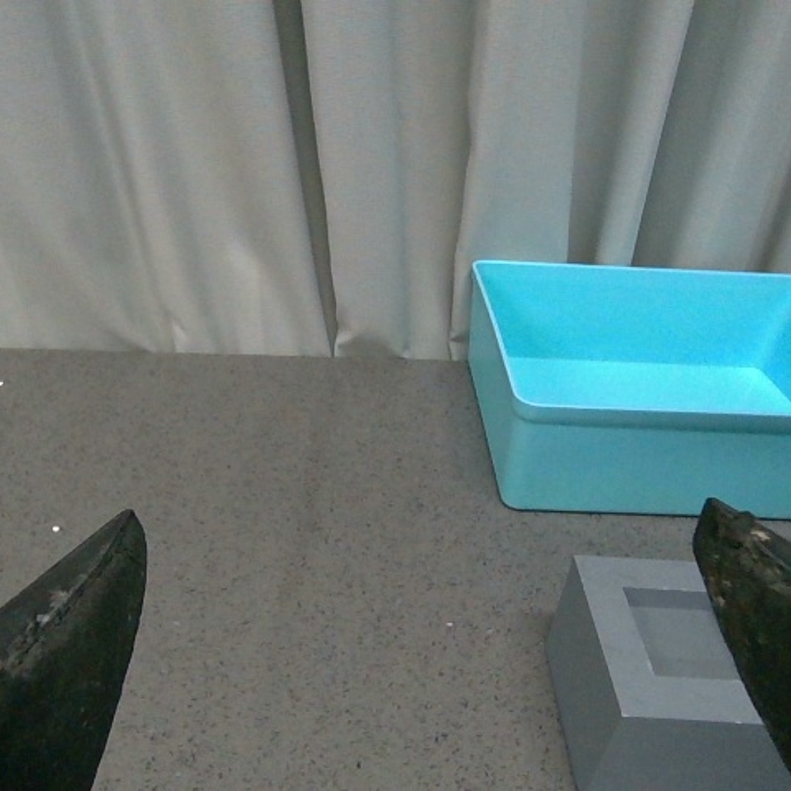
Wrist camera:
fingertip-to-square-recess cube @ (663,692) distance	24.3 centimetres
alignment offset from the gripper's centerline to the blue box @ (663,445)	right 19.9 centimetres / down 17.4 centimetres
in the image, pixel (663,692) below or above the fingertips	below
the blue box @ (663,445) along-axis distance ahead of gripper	28.6 centimetres
